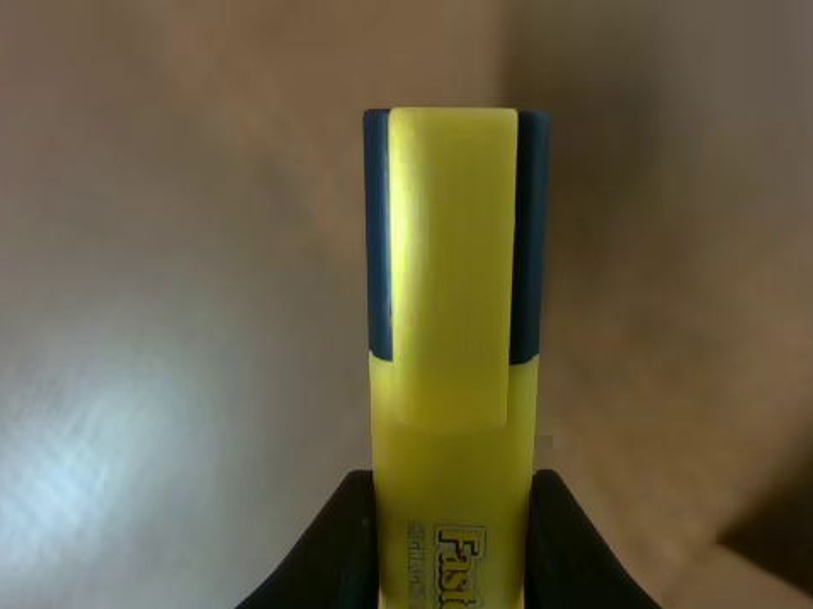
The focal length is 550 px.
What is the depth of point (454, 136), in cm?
6.9
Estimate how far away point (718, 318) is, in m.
0.254
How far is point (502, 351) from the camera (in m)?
0.076
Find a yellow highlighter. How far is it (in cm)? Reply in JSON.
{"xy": [456, 160], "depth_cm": 6.9}
